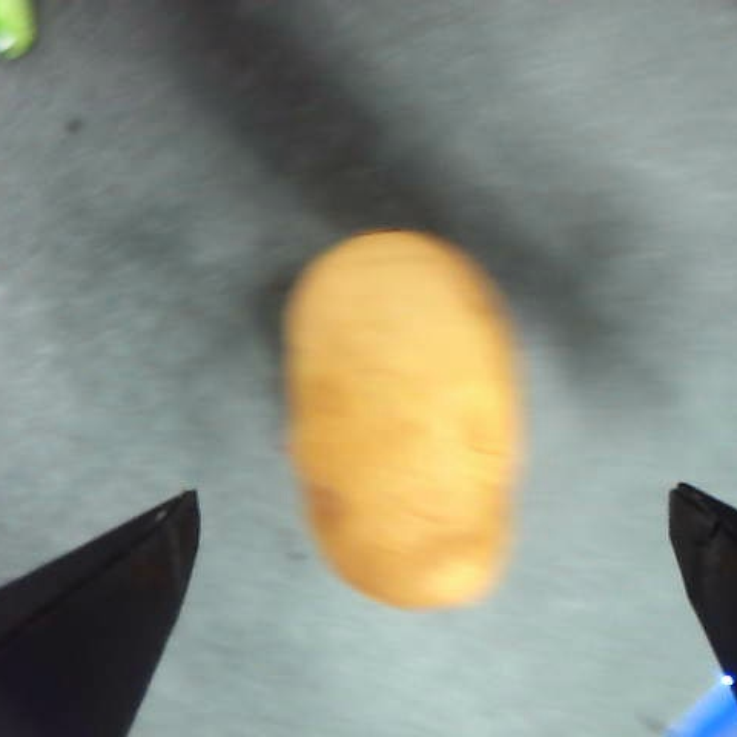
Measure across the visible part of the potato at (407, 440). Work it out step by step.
Real size ≈ 8.7 cm
Endpoints: (396, 231), (416, 608)
Size in pixels = √((416 - 396)² + (608 - 231)²) = 378 px
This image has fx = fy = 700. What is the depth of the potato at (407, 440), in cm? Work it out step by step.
Distance from the camera = focal length × real size / size in pixels = 700 × 8.7 / 378 = 16.1 cm
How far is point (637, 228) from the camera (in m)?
0.203
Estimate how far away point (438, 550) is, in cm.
15.8
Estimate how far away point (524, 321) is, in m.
0.206
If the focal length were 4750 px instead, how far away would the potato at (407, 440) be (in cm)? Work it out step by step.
Distance from the camera = focal length × real size / size in pixels = 4750 × 8.7 / 378 = 109.3 cm
